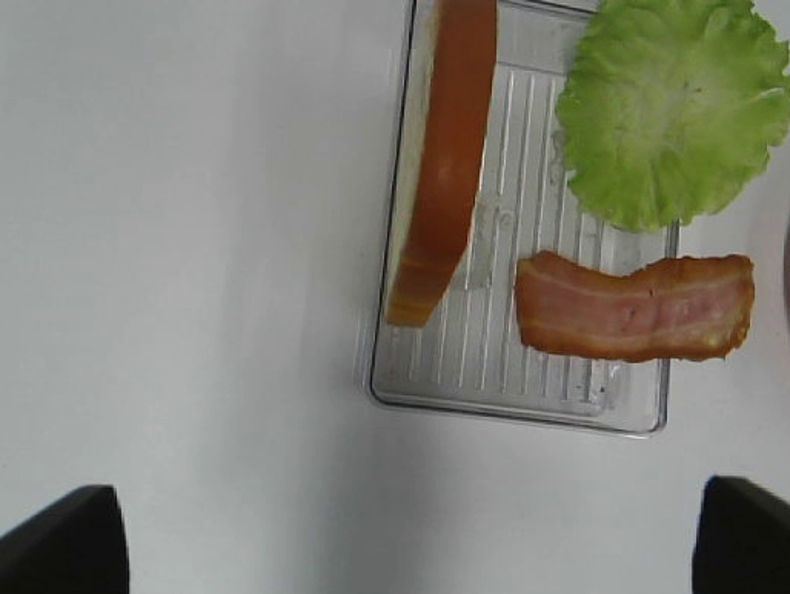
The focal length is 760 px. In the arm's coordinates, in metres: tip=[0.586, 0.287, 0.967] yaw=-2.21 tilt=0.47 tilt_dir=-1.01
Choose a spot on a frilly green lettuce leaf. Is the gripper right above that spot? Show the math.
Frilly green lettuce leaf: pixel (678, 99)
Spot straight below the gripper: (308, 437)
Gap right in the image ~ 0.159 m
Gap up in the image ~ 0.155 m
Image right, in the arm's axes = (cos(yaw), sin(yaw)) = (cos(-2.21), sin(-2.21)) = (-0.597, -0.803)
Image up, in the arm's axes = (-sin(yaw), cos(yaw)) = (0.803, -0.597)
Move = gap right * image right + gap up * image up = 0.159 * (-0.597, -0.803) + 0.155 * (0.803, -0.597) = (0.030, -0.220) m
New position = tip + move = (0.586, 0.287) + (0.030, -0.220) = (0.616, 0.067) m
Length of the move = sqrt(0.030**2 + (-0.220)**2) = 0.222 m
Lined up (within 0.02 m)? 0.222 >= 0.02, so no
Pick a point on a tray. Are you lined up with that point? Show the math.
Tray: pixel (466, 362)
Spot straight below the gripper: (308, 437)
Gap right in the image ~ 0.075 m
Gap up in the image ~ 0.036 m
Image right, in the arm's axes = (cos(yaw), sin(yaw)) = (cos(-2.21), sin(-2.21)) = (-0.597, -0.803)
Image up, in the arm's axes = (-sin(yaw), cos(yaw)) = (0.803, -0.597)
Move = gap right * image right + gap up * image up = 0.075 * (-0.597, -0.803) + 0.036 * (0.803, -0.597) = (-0.016, -0.082) m
New position = tip + move = (0.586, 0.287) + (-0.016, -0.082) = (0.570, 0.205) m
Length of the move = sqrt((-0.016)**2 + (-0.082)**2) = 0.084 m
Lined up (within 0.02 m)? 0.084 >= 0.02, so no
